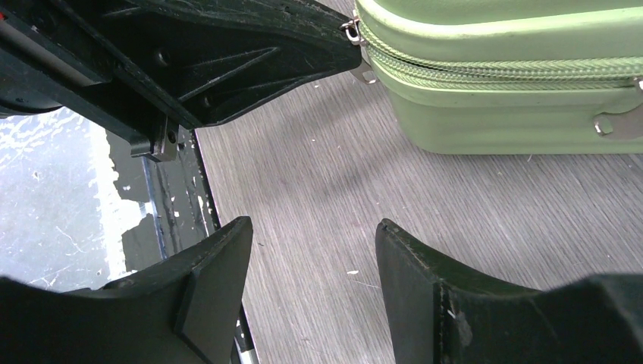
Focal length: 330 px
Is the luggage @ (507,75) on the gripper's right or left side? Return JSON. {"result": "right"}
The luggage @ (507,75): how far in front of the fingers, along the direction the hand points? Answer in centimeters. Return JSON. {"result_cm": 1.3}
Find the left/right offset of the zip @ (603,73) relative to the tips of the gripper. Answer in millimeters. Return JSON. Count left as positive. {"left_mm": -87}
